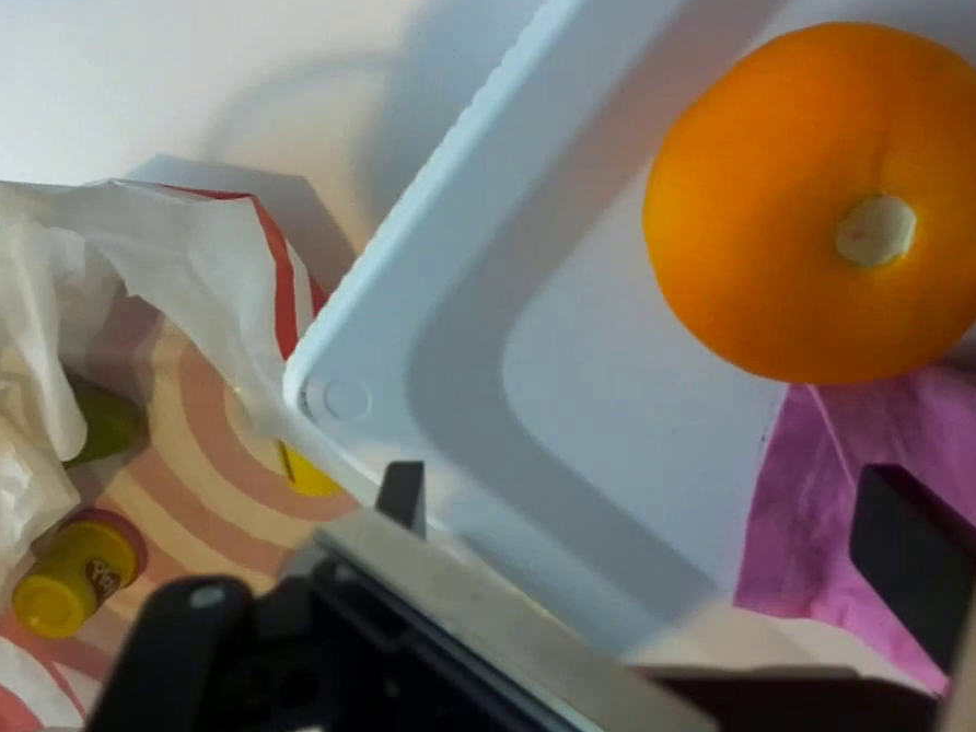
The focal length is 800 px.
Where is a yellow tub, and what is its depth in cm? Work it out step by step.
Location: (78, 574)
Endpoints: (49, 543), (102, 604)
Size in the image = √((102 − 49)² + (604 − 543)²) = 81 px
Real size ≈ 4.2 cm
Depth = focal length × real size ÷ size in the image = 800 × 4.2 ÷ 81 = 41.5 cm
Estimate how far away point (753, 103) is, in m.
0.147
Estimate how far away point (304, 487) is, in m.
0.388
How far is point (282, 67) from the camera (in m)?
0.340
